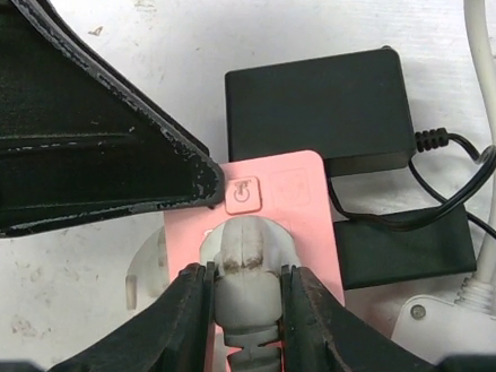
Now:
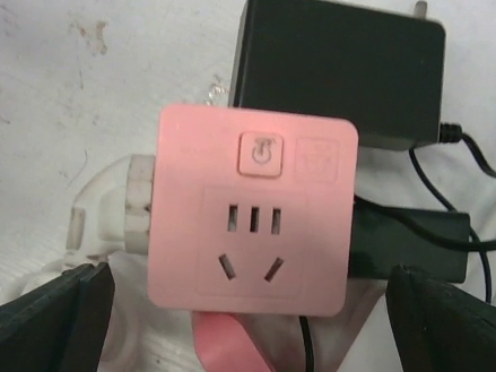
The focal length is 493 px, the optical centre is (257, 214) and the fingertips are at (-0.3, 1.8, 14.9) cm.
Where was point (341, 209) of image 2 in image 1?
[321, 224]
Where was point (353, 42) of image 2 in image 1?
[314, 87]
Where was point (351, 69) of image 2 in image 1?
[319, 109]
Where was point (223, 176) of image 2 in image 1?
[217, 220]
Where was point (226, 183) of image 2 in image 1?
[220, 224]
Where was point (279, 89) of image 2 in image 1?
[262, 142]
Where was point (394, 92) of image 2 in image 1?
[361, 116]
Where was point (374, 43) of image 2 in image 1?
[333, 83]
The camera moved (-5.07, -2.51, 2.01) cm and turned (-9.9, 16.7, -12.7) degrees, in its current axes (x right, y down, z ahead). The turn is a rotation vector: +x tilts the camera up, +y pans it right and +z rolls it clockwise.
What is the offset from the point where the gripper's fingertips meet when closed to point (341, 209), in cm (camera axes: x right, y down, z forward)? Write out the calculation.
In image 1: (321, 224)
Lens distortion: small
With the camera's turn undone = (321, 224) rotated by (9.9, -16.7, 12.7) degrees = (183, 136)
Shift in x = 183 - 341 = -158 px
Pixels from centre = 183 - 257 = -74 px
Depth = (focal length * move right - pixels from centre * move ahead) / shift = (493 * (-5.07) - (-74) * 2.01) / (-158) = (-2499.51 - (-148.74)) / (-158) = -2350.77 / (-158) = 14.9 cm
Right of the camera = (x - centre x) * depth / focal length = (341 - 257) * 14.9 / 493 = 2.5 cm
Down from the camera = (y - centre y) * depth / focal length = (209 - 214) * 14.9 / 493 = -0.2 cm
Offset = (right, down, depth) - fingertips = (2.5, -0.2, 14.9) - (-0.3, 1.8, 14.9) = (2.8, -2.0, 0.0) cm
Between the fingers? maybe
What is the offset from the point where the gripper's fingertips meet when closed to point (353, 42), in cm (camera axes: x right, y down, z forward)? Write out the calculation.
In image 1: (314, 87)
Lens distortion: small
With the camera's turn undone = (314, 87) rotated by (9.9, -16.7, 12.7) degrees = (207, -8)
Shift in x = 207 - 353 = -146 px
Pixels from centre = 207 - 257 = -50 px
Depth = (focal length * move right - pixels from centre * move ahead) / shift = (493 * (-5.07) - (-50) * 2.01) / (-146) = (-2499.51 - (-100.5)) / (-146) = -2399.01 / (-146) = 16.4 cm
Right of the camera = (x - centre x) * depth / focal length = (353 - 257) * 16.4 / 493 = 3.2 cm
Down from the camera = (y - centre y) * depth / focal length = (42 - 214) * 16.4 / 493 = -5.7 cm
Offset = (right, down, depth) - fingertips = (3.2, -5.7, 16.4) - (-0.3, 1.8, 14.9) = (3.5, -7.5, 1.5) cm
Between the fingers? no
